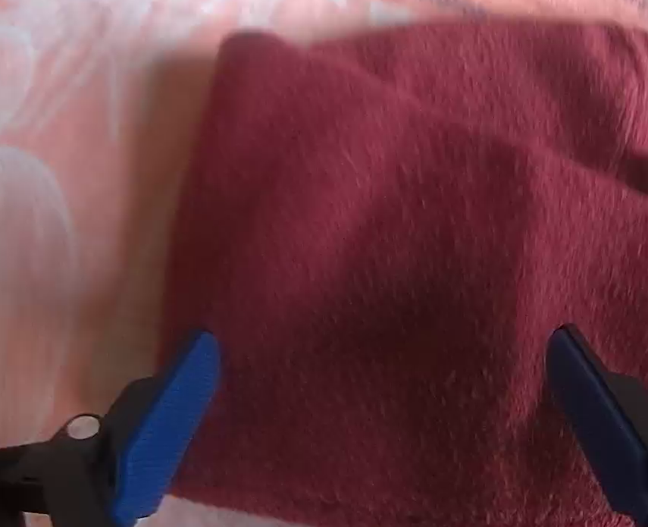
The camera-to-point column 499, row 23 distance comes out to 7.5 inches.
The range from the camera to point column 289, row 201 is 5.5 inches.
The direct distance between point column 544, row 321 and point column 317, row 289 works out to 2.7 inches.
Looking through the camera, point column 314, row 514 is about 4.5 inches away.
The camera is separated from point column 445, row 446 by 4.7 inches.
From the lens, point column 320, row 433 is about 4.8 inches away.
